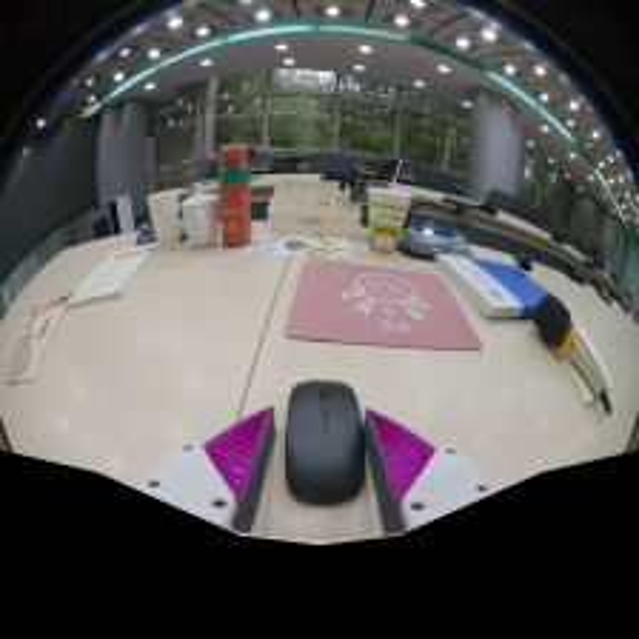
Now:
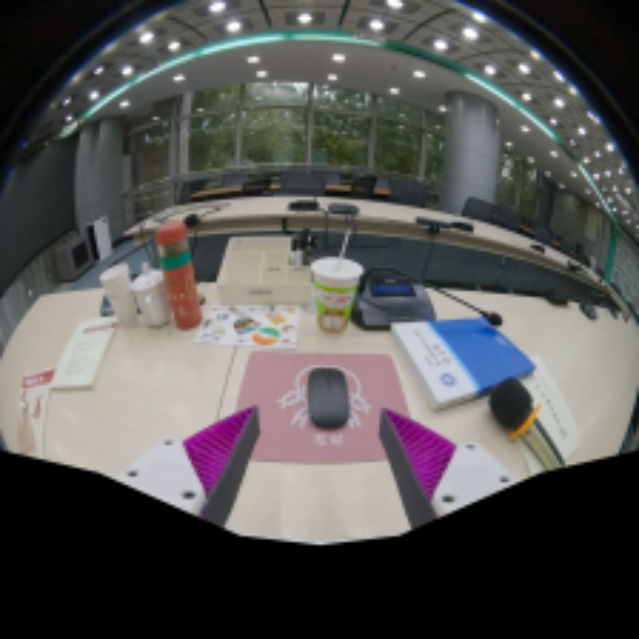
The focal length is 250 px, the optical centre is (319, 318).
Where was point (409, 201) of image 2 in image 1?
[434, 187]
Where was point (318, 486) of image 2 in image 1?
[391, 366]
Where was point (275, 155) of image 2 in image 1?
[298, 143]
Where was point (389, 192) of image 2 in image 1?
[415, 180]
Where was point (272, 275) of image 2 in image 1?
[321, 208]
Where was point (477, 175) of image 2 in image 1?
[500, 169]
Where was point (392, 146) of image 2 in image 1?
[415, 140]
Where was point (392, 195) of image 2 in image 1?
[418, 182]
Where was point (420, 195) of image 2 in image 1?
[445, 185]
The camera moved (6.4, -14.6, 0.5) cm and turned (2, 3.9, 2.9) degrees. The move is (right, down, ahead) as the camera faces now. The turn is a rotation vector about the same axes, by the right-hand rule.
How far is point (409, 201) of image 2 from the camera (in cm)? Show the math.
In image 1: (434, 187)
Lens distortion: too large to triangulate
Depth ≈ 329.3 cm
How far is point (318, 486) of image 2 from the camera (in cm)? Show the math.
In image 1: (391, 366)
Lens distortion: too large to triangulate
Depth ≈ 25.2 cm
